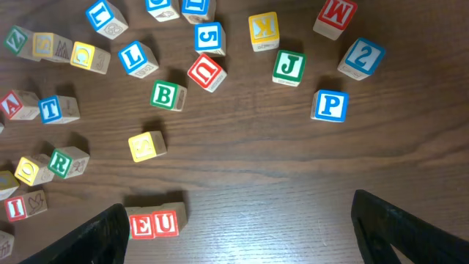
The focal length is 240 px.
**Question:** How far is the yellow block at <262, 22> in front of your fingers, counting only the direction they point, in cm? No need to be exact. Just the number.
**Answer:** 21

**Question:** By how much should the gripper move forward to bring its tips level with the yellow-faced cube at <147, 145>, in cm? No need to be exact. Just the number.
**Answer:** 17

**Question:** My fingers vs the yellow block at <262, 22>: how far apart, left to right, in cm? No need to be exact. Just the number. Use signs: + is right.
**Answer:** 3

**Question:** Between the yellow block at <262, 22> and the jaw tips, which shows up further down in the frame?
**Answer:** the jaw tips

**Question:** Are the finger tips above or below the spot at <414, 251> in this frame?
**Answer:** above

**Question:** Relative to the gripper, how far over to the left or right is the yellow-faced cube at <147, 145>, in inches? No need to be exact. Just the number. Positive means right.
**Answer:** -4

